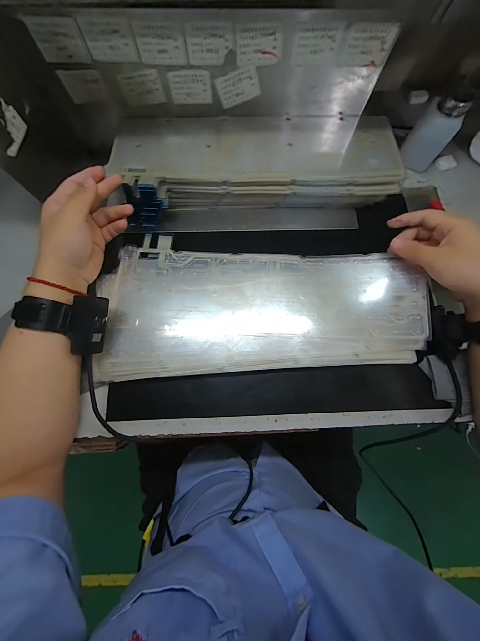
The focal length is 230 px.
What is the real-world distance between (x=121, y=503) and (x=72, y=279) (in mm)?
483

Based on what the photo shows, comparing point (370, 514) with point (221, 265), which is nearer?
point (221, 265)

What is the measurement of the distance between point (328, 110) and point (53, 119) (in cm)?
41.6

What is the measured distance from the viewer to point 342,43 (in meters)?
0.291

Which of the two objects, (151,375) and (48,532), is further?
(151,375)

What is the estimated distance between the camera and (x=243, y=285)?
1.081 ft

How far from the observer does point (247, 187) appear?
34.9cm

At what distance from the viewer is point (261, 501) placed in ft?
1.119

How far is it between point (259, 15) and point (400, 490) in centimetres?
170.7

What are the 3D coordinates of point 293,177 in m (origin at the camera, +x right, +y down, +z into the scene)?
(0.079, -0.211, 0.340)

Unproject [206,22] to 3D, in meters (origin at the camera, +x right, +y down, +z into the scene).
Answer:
(-0.040, -0.351, 0.272)

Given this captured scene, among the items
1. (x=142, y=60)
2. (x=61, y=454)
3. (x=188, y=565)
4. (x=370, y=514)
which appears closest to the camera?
(x=188, y=565)

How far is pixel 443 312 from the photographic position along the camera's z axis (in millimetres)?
311

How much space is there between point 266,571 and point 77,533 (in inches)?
14.33

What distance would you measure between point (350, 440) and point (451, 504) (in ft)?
3.379

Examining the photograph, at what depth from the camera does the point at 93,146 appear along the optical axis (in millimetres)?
421

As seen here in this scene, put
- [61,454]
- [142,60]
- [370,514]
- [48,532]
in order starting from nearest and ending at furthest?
[48,532] → [61,454] → [142,60] → [370,514]

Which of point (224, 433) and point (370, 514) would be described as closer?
point (224, 433)

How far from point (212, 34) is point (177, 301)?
331mm

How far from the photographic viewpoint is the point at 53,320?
267 millimetres

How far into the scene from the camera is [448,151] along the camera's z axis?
0.431 m

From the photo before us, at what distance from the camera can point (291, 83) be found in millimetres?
331

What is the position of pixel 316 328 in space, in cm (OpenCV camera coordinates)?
(10.6, 1.1, 32.0)
